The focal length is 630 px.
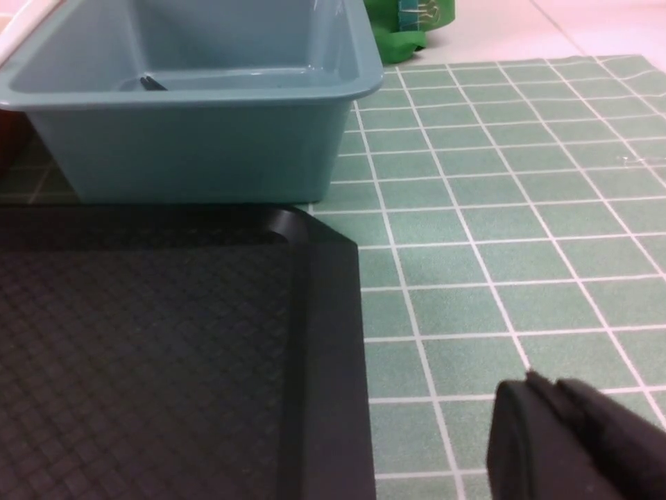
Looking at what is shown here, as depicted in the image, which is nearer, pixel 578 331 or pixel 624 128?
pixel 578 331

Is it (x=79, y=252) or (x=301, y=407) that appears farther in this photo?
(x=79, y=252)

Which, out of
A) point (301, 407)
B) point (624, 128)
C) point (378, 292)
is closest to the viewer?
point (301, 407)

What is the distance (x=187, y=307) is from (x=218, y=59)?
0.35 meters

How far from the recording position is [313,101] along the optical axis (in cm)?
33.8

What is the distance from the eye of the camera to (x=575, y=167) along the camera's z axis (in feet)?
1.49

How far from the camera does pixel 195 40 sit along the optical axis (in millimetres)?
599

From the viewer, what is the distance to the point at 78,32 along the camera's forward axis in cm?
48.5

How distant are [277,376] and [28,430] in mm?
112

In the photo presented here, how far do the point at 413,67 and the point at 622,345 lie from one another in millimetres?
391

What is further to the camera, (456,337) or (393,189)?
(393,189)

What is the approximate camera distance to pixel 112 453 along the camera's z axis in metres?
0.26

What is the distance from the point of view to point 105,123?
13.84 inches

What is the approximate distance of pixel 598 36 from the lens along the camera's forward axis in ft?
2.21

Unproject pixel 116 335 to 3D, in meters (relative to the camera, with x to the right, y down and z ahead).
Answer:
(-0.111, 0.044, 0.319)

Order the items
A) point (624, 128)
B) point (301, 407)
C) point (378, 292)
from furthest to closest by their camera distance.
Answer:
point (624, 128) → point (378, 292) → point (301, 407)

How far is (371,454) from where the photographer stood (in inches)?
9.56

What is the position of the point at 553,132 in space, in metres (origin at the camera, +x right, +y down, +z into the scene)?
(0.172, -0.092, 0.502)

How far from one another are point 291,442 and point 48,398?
0.12 meters

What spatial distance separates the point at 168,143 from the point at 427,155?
7.81 inches

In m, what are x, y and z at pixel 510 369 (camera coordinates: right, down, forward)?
(0.084, 0.057, 0.302)

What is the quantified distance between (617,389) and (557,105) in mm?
316

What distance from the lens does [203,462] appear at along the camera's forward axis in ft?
0.84
